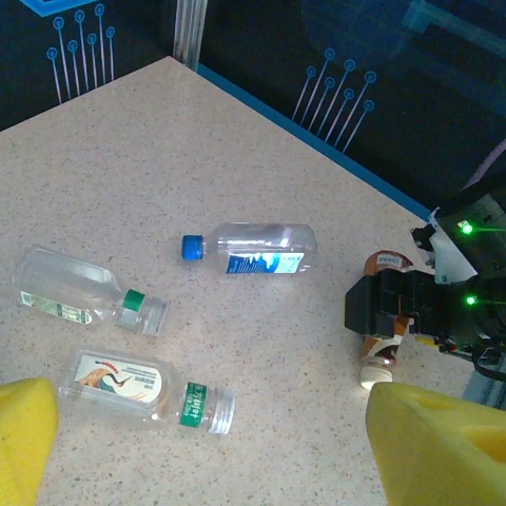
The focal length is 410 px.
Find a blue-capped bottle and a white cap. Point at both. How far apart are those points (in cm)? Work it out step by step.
Blue-capped bottle: pixel (238, 248), depth ≈ 48.7 cm
White cap: pixel (374, 371), depth ≈ 44.6 cm
Gap across the image ≈ 19.9 cm
Depth gap = 48.7 − 44.6 = 4.1 cm
Distance = √(gap across the image² + depth gap²) = √(19.9² + 4.1²) = 20.3 cm
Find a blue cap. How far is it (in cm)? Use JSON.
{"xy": [191, 245], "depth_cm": 49.3}
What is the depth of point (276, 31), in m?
0.666
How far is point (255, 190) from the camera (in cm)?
61.6
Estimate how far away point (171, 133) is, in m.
0.663
